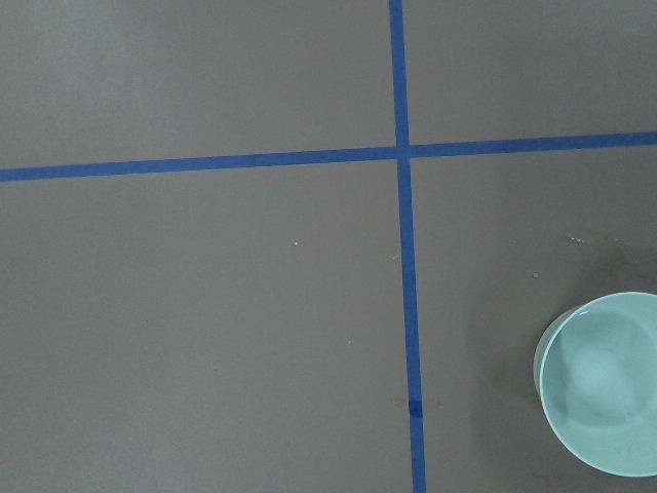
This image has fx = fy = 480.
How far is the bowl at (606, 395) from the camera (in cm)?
33.9
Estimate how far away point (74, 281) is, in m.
0.39
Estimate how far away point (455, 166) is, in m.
0.37
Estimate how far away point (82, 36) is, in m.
0.39
